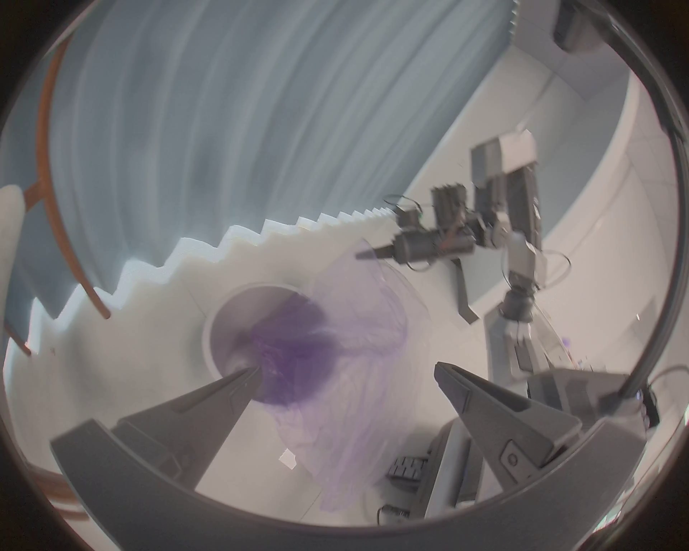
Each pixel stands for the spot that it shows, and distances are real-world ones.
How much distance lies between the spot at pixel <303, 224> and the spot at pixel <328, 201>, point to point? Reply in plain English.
About 19.1 cm, straight-line.

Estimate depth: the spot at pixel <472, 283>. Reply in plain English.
Somewhere near 130.8 cm.

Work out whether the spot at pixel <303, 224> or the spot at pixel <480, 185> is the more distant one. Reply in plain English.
The farther one is the spot at pixel <303, 224>.

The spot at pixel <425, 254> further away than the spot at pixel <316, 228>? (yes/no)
no

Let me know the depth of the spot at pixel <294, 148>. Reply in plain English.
Roughly 53.3 cm.

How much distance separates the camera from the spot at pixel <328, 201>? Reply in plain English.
That's 100.2 cm.

